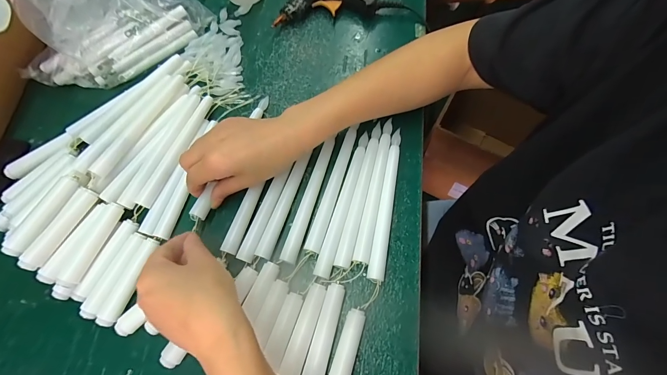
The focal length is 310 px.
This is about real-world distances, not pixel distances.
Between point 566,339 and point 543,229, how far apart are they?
3.40 inches

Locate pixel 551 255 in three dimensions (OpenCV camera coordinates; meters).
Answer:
(0.181, 0.056, 0.259)

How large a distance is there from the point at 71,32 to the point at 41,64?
0.09 meters

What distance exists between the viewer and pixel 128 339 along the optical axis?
305 mm

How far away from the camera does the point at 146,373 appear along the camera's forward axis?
293mm

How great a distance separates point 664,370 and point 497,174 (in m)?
0.24

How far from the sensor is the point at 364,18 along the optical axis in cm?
43.9

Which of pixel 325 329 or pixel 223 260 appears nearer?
pixel 325 329

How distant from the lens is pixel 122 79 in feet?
1.36

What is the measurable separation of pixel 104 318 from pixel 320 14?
0.45 meters

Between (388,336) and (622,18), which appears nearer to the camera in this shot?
(622,18)

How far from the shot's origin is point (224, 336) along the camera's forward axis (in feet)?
0.69

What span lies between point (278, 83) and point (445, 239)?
34.4cm

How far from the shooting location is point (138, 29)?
403 mm

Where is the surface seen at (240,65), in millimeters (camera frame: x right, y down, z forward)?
(-124, -164, 418)

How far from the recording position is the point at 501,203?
368 mm

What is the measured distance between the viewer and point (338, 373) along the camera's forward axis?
275 mm

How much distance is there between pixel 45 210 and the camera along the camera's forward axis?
1.024 ft

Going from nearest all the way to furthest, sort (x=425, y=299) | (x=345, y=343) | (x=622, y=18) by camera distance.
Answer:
1. (x=622, y=18)
2. (x=345, y=343)
3. (x=425, y=299)

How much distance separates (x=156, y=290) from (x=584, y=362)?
294 millimetres

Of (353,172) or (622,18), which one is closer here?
(622,18)

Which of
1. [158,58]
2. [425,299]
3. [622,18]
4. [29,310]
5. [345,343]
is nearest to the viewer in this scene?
[622,18]

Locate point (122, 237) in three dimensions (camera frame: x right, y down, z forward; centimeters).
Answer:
(-22.4, 5.3, 33.1)
